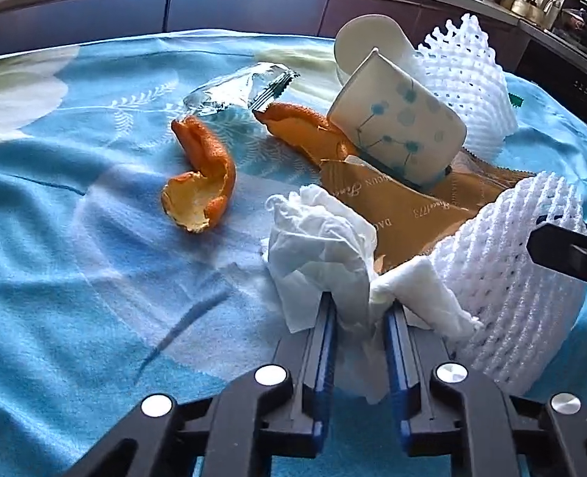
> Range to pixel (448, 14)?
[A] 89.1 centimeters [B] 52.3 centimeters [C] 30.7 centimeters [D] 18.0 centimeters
[A] 89.1 centimeters
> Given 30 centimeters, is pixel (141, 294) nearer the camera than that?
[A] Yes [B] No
[A] Yes
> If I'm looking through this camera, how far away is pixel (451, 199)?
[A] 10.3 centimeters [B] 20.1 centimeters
[B] 20.1 centimeters
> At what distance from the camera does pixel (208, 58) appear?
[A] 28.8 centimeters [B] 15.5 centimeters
[A] 28.8 centimeters
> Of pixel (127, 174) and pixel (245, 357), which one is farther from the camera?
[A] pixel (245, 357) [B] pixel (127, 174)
[B] pixel (127, 174)
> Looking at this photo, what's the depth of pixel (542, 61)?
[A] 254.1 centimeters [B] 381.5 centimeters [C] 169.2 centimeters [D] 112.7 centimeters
[D] 112.7 centimeters
